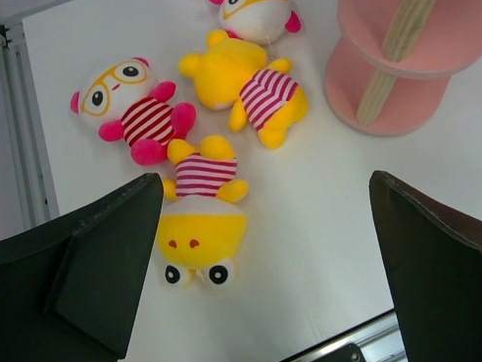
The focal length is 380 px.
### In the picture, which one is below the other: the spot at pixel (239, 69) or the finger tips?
The finger tips appear below the spot at pixel (239, 69) in the picture.

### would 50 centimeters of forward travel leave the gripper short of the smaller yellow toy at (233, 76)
No

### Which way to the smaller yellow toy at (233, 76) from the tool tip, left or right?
Confirmed: left.

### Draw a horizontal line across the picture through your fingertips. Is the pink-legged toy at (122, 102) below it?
No.

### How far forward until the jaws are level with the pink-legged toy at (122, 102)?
30.3 centimeters in the pointing direction.

